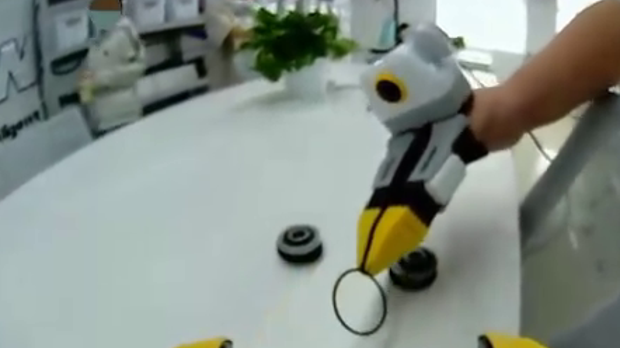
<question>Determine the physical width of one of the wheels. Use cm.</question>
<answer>4.1 cm</answer>
